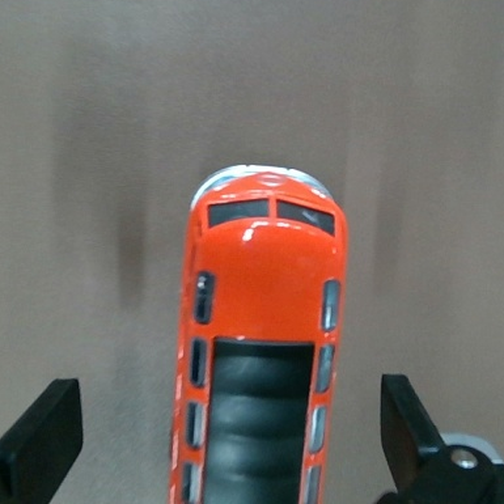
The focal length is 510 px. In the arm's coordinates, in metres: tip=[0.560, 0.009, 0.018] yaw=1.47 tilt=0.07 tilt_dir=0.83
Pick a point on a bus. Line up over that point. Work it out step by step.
Bus: at (259, 337)
Spot straight below the gripper: (234, 387)
Gap right in the picture ≈ 0.007 m
Gap up in the picture ≈ 0.026 m
Picture right, in the arm's axes = (cos(yaw), sin(yaw)) = (cos(1.47), sin(1.47)) = (0.101, 0.995)
Picture up, in the arm's axes = (-sin(yaw), cos(yaw)) = (-0.995, 0.101)
Move = gap right · picture right + gap up · picture up = 0.007 · (0.101, 0.995) + 0.026 · (-0.995, 0.101) = (-0.025, 0.010) m
Goal = tip + move = (0.560, 0.009) + (-0.025, 0.010) = (0.535, 0.019) m
Length of the move = √((-0.025)² + 0.010²) = 0.027 m
Lined up to begin with (within 0.02 m)? 0.027 ≥ 0.02, so no
